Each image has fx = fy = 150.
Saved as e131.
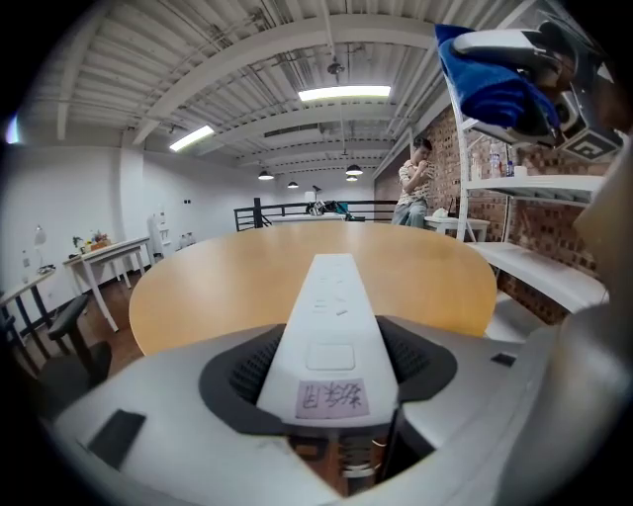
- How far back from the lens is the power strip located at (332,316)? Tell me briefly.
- I'd say 10 cm.
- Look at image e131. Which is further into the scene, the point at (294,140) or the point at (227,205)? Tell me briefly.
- The point at (227,205) is further.
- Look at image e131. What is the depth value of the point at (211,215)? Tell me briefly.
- It's roughly 333 cm from the lens.
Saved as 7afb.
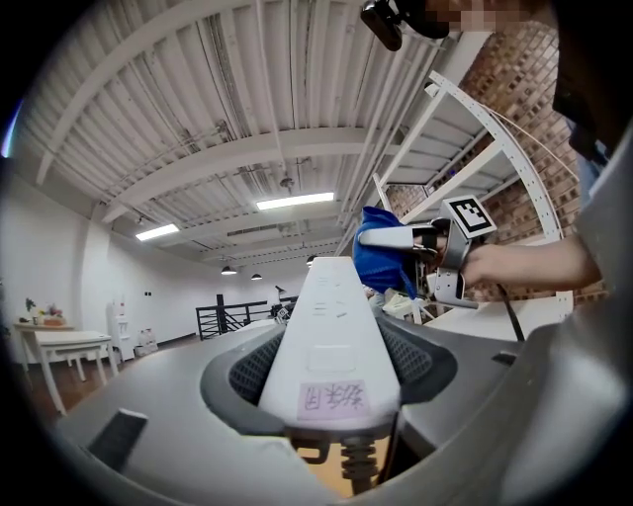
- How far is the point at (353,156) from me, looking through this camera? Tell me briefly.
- The depth is 208 cm.
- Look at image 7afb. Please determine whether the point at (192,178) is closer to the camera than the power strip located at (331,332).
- Nope
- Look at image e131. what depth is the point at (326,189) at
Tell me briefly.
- It's about 481 cm away.
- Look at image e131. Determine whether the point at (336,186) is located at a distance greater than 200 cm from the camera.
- Yep
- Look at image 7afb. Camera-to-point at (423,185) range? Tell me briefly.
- The camera is 127 cm from the point at (423,185).
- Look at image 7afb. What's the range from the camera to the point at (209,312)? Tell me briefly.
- The point at (209,312) sits about 299 cm away.
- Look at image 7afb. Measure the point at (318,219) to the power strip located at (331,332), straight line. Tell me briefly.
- 382 cm
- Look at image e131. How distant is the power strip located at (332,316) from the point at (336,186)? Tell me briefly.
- ~516 cm
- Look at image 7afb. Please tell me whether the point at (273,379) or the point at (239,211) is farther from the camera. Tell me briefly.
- The farther one is the point at (239,211).
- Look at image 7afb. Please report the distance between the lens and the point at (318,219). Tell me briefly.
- Its depth is about 382 cm.
